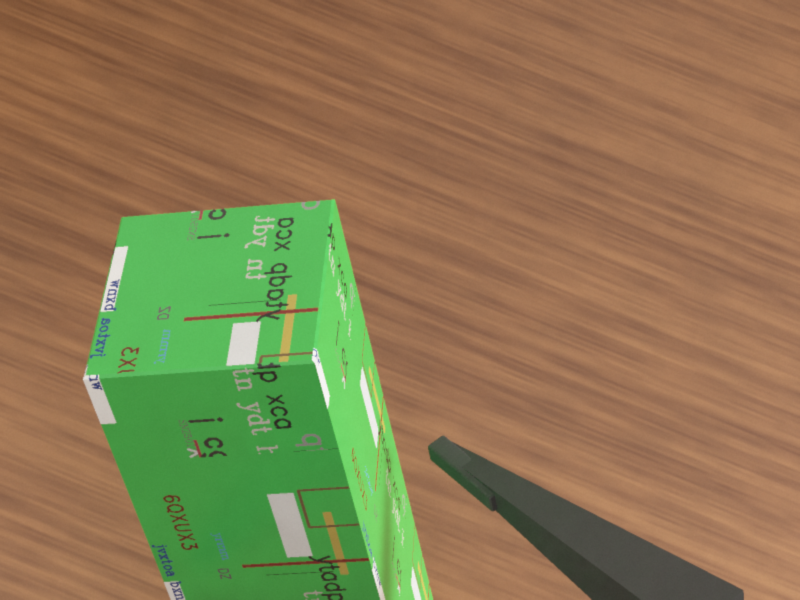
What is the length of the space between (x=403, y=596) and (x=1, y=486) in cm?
22.7

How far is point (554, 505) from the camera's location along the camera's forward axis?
616mm

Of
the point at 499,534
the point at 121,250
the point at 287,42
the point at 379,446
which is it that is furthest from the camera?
the point at 287,42

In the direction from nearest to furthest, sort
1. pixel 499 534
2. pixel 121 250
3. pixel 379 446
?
pixel 121 250 < pixel 379 446 < pixel 499 534

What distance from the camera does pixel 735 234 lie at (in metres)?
0.869

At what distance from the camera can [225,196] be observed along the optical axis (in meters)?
0.858

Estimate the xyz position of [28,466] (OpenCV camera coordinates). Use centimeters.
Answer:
(-15.7, 7.0, 82.0)

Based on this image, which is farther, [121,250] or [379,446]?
[379,446]

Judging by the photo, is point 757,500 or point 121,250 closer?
point 121,250

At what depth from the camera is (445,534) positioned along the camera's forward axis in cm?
82.4

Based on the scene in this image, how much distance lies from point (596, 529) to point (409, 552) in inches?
4.02

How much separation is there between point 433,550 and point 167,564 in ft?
0.741

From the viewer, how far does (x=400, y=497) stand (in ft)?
2.217

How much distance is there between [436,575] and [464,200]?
6.59 inches

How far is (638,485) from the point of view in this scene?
2.739 ft

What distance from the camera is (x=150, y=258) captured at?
0.587 meters

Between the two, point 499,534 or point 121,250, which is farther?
point 499,534

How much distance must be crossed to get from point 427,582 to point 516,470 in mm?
121

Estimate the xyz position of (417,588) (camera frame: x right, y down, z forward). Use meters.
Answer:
(0.006, 0.104, 0.698)

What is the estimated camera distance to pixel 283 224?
0.589m

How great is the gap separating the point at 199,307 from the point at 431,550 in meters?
0.283

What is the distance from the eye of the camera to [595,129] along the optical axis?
0.879 m

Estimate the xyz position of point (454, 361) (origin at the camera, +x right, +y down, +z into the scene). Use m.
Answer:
(0.024, 0.027, 0.845)
